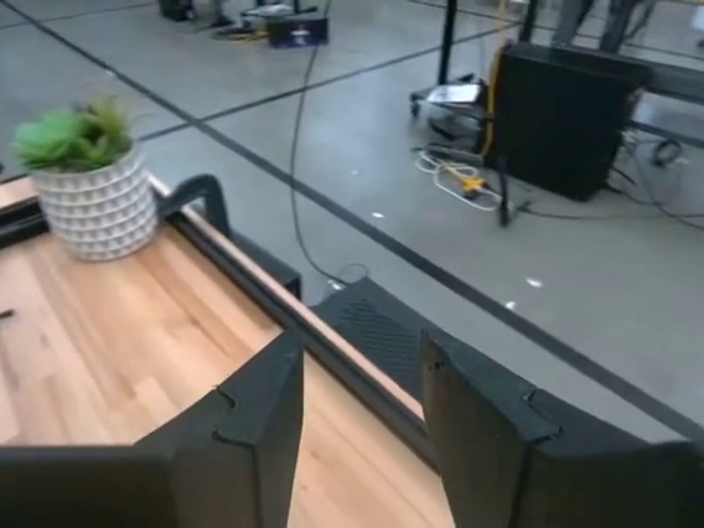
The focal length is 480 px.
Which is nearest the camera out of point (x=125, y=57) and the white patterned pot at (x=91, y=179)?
The white patterned pot at (x=91, y=179).

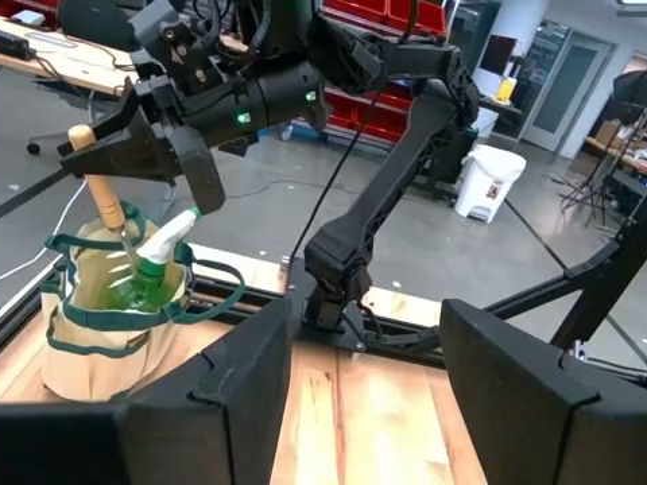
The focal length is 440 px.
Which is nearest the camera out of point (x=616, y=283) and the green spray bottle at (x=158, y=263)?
The green spray bottle at (x=158, y=263).

